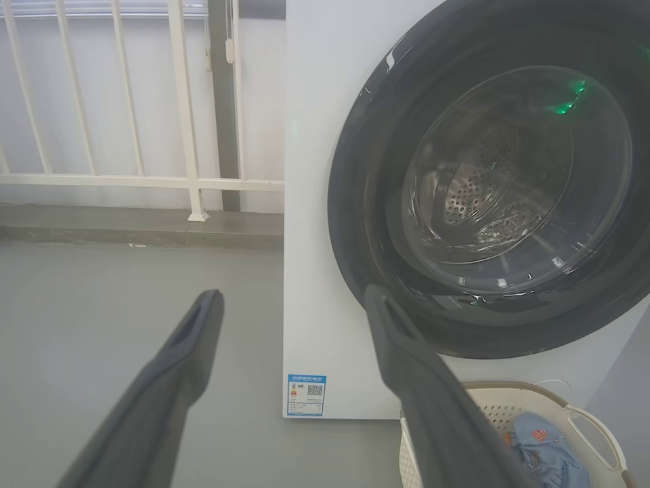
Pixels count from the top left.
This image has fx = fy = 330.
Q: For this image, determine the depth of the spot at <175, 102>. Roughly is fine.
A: 1.17 meters
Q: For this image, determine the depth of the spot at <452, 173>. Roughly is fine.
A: 0.48 meters
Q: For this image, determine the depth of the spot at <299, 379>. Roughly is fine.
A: 0.56 meters
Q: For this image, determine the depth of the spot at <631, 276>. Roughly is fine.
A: 0.47 meters
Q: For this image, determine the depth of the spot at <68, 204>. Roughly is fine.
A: 1.34 meters
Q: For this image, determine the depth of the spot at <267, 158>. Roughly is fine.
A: 1.30 meters
